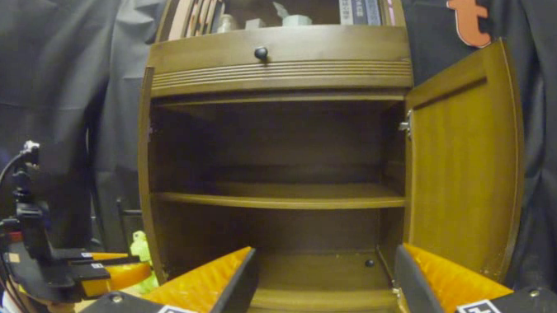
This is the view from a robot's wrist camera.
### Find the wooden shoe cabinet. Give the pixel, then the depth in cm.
(280, 69), 49 cm

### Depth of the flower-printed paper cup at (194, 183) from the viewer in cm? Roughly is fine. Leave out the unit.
No flower-printed paper cup visible

